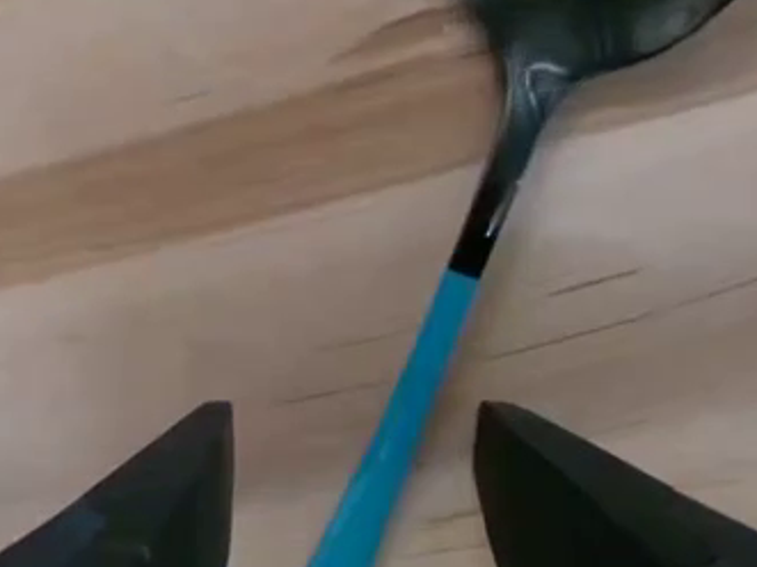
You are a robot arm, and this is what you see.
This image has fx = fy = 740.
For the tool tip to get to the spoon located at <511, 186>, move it 2.1 centimeters right, 3.5 centimeters up and 0.5 centimeters forward.
